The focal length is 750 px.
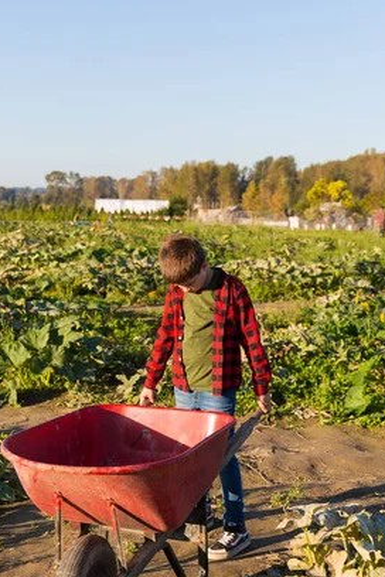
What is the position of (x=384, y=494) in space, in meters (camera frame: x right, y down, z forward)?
(1.26, 1.35, 4.88)

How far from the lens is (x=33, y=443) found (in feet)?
10.9

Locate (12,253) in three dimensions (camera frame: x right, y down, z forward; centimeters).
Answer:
(-373, -71, 1554)

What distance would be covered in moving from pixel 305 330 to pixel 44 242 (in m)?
12.4

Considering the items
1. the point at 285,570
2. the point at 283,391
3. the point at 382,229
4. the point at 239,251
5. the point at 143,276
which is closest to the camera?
the point at 285,570

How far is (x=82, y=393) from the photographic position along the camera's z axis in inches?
267

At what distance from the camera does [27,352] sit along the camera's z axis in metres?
6.96

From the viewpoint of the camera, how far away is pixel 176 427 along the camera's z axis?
3697mm

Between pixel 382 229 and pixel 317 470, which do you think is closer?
pixel 317 470

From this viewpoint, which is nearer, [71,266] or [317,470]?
[317,470]

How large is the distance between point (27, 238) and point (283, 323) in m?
13.0

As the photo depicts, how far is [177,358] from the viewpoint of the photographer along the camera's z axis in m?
4.08

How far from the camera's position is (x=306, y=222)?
5152 cm

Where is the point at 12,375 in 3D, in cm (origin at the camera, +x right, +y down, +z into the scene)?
(-170, 82, 701)

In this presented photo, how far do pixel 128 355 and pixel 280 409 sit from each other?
2111 mm

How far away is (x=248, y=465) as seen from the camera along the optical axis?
5263mm

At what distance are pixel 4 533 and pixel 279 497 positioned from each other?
5.59 ft

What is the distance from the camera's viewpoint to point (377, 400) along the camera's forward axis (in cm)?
647

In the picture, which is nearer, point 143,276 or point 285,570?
point 285,570

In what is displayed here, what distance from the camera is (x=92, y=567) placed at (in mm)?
2917

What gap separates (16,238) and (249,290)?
891 cm

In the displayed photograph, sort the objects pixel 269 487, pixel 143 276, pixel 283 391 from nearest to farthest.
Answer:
pixel 269 487 < pixel 283 391 < pixel 143 276

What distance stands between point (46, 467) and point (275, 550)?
168cm
